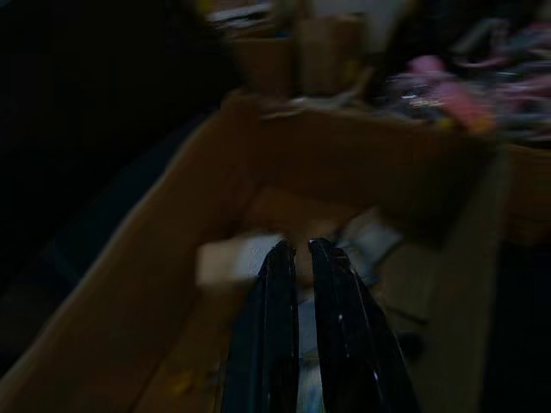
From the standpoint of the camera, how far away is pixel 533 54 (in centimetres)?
61.4

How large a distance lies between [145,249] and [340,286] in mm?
288

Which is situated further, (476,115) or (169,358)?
(476,115)

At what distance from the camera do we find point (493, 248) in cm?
25.6

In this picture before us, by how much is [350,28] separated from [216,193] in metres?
0.718

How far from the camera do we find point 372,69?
75.2 centimetres

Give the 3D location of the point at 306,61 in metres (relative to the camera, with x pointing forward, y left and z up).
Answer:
(0.914, -0.072, 0.376)

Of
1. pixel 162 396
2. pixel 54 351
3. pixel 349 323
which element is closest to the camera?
pixel 349 323

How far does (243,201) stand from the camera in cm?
47.9

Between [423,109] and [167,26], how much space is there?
43.3 centimetres

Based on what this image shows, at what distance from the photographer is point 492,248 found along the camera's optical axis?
0.256m

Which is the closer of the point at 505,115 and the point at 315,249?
the point at 315,249

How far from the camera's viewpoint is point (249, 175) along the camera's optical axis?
0.477m

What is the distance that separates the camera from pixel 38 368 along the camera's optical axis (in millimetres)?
243

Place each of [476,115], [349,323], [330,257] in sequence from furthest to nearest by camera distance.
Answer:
1. [476,115]
2. [330,257]
3. [349,323]

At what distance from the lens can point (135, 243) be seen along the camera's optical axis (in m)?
0.315

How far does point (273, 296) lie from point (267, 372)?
1.7 cm

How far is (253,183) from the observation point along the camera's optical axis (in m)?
0.495

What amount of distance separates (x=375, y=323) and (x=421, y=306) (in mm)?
342

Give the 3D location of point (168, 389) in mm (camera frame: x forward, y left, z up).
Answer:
(365, 116, -193)

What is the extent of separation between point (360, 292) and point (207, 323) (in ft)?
1.167

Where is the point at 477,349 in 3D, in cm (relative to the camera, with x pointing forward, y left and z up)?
(20.1, -11.4, -8.3)

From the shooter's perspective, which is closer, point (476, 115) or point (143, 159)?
point (143, 159)
